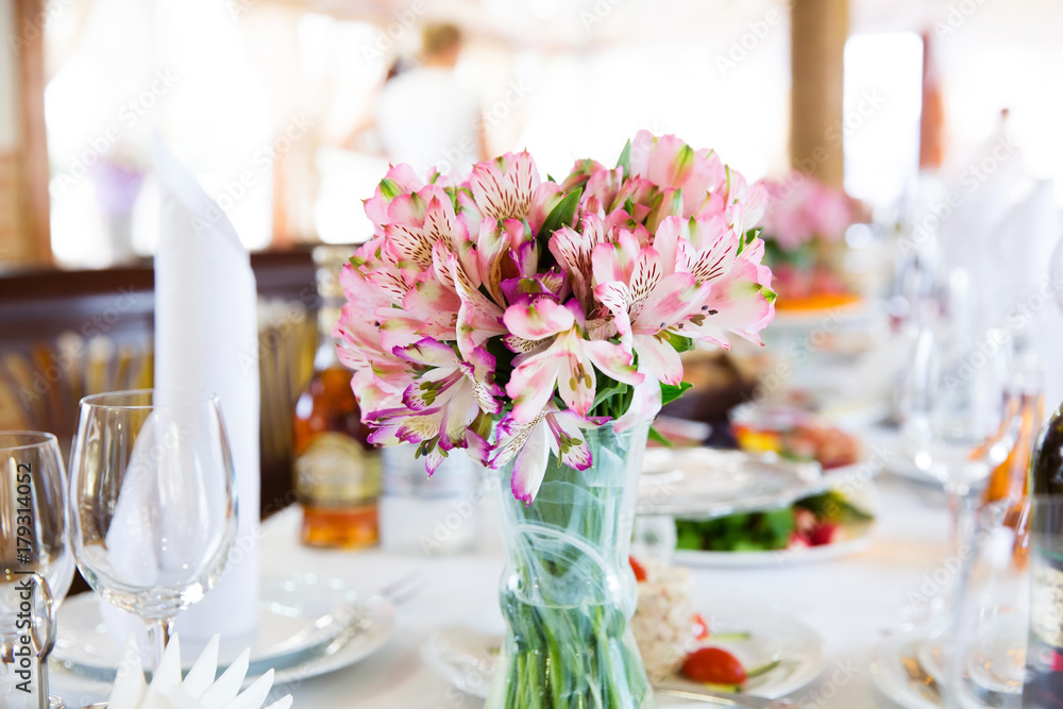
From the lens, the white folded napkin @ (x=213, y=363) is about 91.4cm away.
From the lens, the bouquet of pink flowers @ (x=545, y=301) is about 67.7cm away.
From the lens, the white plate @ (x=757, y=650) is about 93.1cm away.
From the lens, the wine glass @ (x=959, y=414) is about 108.6cm away.
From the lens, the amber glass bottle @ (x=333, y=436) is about 116.6cm away.
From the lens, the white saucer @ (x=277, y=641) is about 92.3cm away.
